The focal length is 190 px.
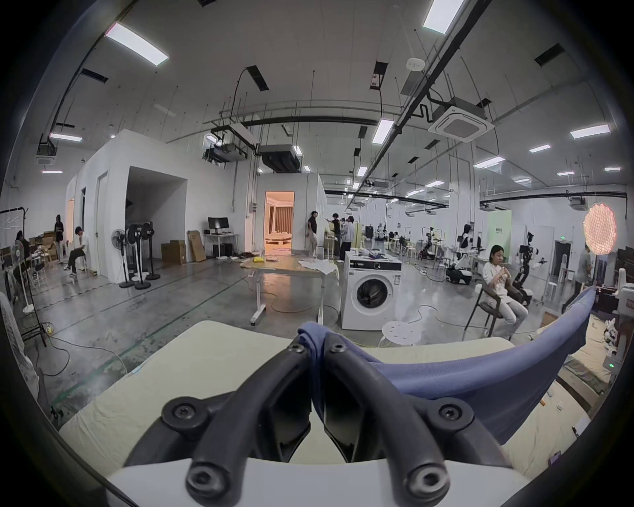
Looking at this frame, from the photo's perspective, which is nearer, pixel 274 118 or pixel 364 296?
pixel 364 296

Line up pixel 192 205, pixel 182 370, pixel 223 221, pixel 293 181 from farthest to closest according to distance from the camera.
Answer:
pixel 293 181 → pixel 223 221 → pixel 192 205 → pixel 182 370

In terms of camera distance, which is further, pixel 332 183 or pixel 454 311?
pixel 332 183

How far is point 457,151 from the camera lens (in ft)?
17.083

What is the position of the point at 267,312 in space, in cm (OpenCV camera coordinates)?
(-67.1, 79.3, 240.6)

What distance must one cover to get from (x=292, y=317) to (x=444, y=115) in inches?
162.00

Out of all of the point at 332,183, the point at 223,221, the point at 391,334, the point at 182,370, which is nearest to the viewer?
the point at 182,370

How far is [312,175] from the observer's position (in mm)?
6641

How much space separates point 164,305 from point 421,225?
8.712 m

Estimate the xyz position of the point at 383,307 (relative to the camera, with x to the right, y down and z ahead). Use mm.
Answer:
(754, 612, 1988)

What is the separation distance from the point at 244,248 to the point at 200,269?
2395mm

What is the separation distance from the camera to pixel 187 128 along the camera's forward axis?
16.828ft

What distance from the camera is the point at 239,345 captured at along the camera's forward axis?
81.2cm

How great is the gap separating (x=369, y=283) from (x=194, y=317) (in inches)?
87.07

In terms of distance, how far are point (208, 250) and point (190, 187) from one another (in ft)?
6.827

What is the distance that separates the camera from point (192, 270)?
3871 millimetres

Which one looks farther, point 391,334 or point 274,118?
point 274,118

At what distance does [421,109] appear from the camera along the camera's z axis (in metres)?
2.789

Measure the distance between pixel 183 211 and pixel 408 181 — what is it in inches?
342.60

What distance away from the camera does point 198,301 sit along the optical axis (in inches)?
94.46

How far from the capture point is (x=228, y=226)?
570.4cm

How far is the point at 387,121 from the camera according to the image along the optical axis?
10.064 feet

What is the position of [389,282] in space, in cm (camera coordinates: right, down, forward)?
(79.2, 31.2, 194.8)
